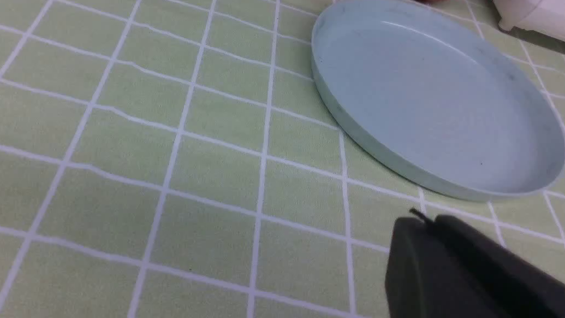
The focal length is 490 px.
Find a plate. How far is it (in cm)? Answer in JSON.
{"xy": [335, 88], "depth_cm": 32.8}
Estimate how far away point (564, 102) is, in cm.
41.4
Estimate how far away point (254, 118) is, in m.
0.288
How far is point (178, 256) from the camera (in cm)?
21.6
